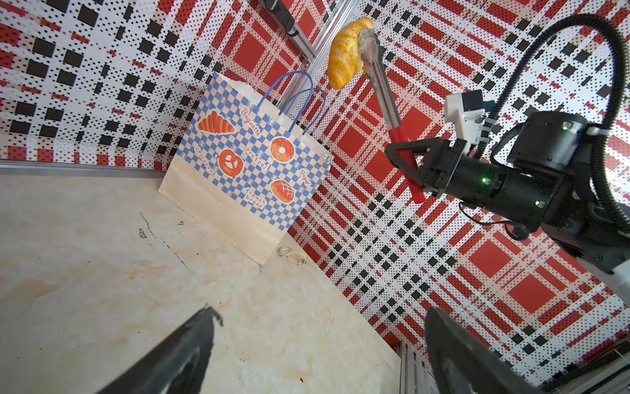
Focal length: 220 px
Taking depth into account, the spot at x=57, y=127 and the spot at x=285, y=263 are 506 mm apart.
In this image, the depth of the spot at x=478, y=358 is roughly 66 mm.
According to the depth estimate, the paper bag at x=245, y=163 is 441 mm from the camera.
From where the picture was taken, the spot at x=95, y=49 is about 359 mm away.
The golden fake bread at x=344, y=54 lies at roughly 391 mm from the camera.
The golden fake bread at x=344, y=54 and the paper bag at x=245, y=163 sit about 262 mm from each other.
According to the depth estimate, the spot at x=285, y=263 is 585 mm from the camera.
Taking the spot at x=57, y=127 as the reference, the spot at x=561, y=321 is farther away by 134 mm.
